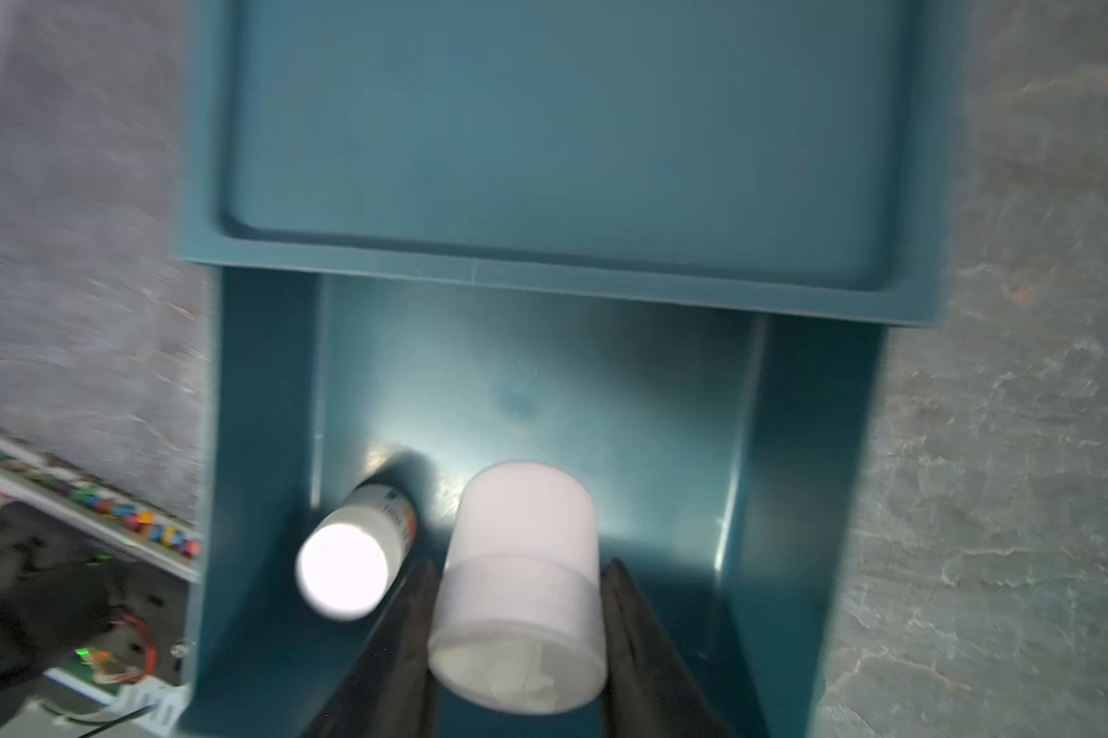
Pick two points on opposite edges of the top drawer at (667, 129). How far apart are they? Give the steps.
Real span ≈ 17.7 cm
Edges: (191, 99), (948, 147)
Apparent span = √((948 - 191)² + (147 - 99)²) = 759 px
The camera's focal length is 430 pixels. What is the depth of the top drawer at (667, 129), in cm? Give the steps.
Distance = focal length · real span / apparent span = 430 · 17.7 / 759 = 10.0 cm
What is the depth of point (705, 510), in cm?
17.6
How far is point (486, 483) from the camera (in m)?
0.102
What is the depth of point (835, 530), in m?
0.122
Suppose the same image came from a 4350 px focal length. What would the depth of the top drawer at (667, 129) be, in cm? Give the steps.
Distance = focal length · real span / apparent span = 4350 · 17.7 / 759 = 101.4 cm
